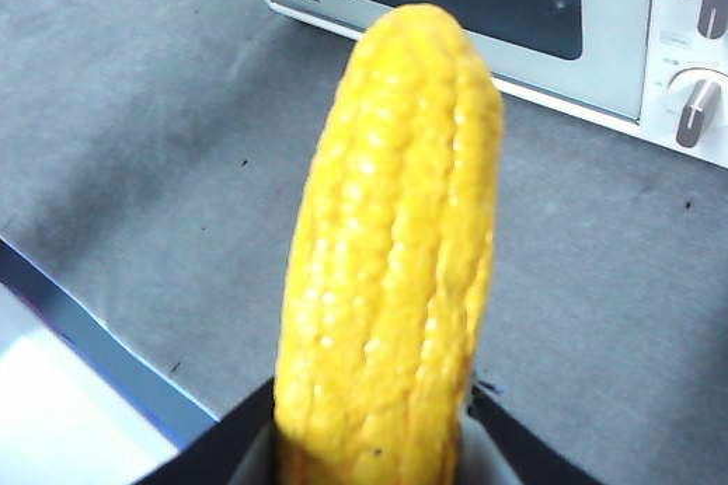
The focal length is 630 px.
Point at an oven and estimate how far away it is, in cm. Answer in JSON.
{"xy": [610, 34], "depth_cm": 30.3}
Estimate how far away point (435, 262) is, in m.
0.10
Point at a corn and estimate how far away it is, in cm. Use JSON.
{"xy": [394, 275], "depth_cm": 10.3}
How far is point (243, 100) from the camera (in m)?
0.50
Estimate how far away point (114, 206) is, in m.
0.50
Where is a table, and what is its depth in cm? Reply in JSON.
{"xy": [119, 149], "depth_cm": 52.2}
